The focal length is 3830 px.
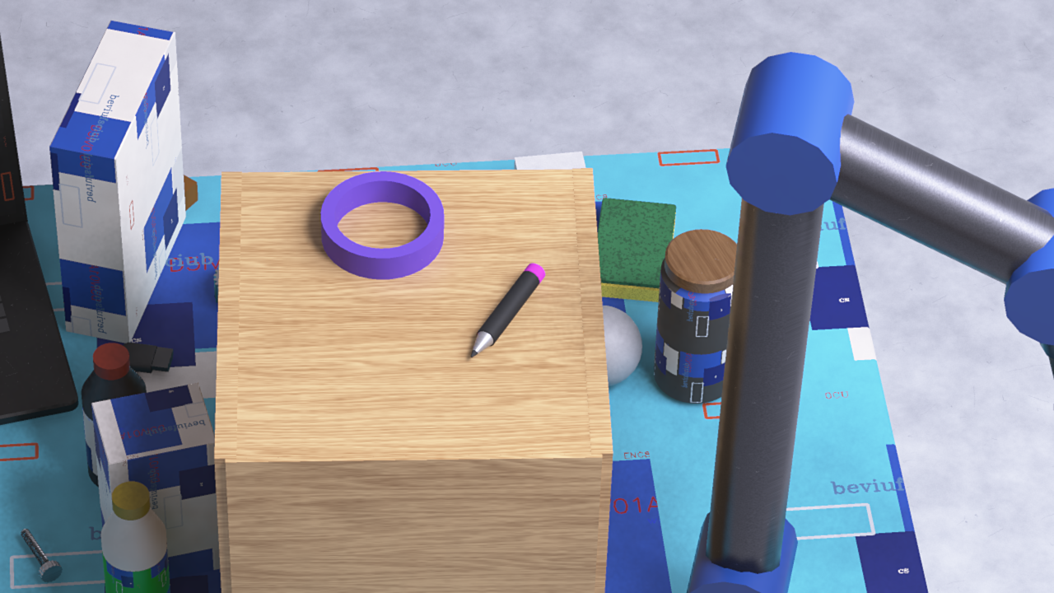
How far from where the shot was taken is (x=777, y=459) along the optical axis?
9.667 ft

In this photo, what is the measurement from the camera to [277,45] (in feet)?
14.90

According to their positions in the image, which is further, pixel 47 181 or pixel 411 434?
pixel 47 181

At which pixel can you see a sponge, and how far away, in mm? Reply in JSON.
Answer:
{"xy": [633, 247], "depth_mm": 3442}

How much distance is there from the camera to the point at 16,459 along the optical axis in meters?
3.28

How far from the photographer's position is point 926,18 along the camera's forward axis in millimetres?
4601

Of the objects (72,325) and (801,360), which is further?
(72,325)

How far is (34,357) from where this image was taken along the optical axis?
10.987 ft

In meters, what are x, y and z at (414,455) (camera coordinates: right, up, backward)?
(-0.085, -0.120, -2.887)

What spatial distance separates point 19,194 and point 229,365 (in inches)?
22.59

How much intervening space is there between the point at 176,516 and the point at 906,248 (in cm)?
140.9

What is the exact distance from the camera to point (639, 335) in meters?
3.33

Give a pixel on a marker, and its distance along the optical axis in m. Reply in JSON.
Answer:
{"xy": [508, 307], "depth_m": 2.975}

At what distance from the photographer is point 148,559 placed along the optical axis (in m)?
3.07

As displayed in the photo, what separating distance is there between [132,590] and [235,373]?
0.840 ft

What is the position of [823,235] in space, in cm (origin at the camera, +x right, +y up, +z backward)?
(27.0, 5.5, -349.2)

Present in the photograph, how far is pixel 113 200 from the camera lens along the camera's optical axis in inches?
128.00

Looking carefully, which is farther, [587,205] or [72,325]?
[72,325]

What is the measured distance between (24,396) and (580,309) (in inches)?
22.80
